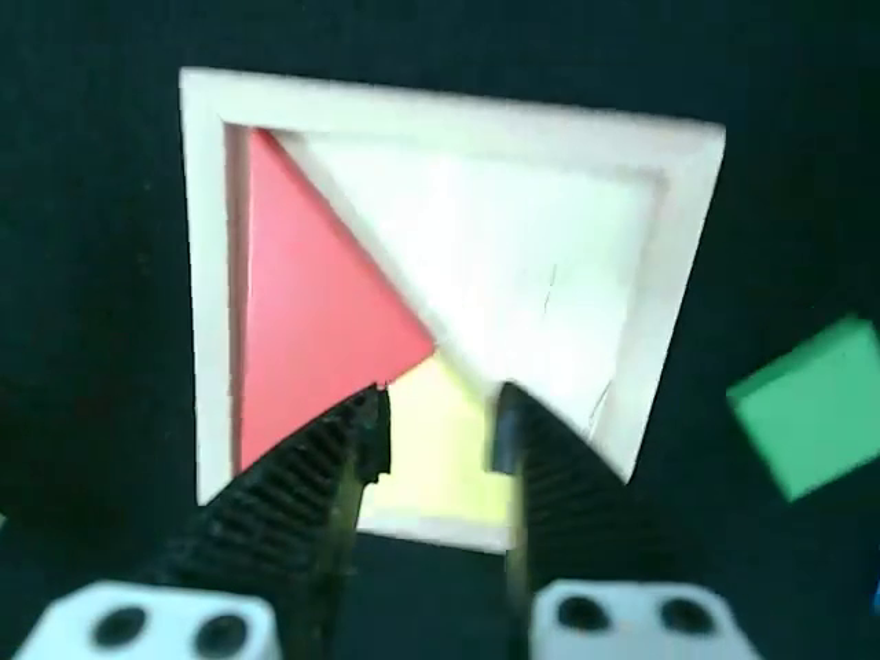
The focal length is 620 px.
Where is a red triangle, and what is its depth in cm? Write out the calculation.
Pixel: (310, 316)
Edge pixels: (239, 299), (402, 300)
Size in the image = sqrt((402 - 239)^2 + (300 - 299)^2) = 163 px
Physical size: about 4.4 cm
Depth = focal length * physical size / size in the image = 620 * 4.4 / 163 = 16.7 cm
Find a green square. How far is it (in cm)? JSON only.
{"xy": [811, 406], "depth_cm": 16.3}
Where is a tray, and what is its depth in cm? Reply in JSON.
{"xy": [206, 275], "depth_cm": 16.3}
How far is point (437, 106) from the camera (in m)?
0.15
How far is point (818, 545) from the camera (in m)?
0.19
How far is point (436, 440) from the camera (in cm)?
18.1
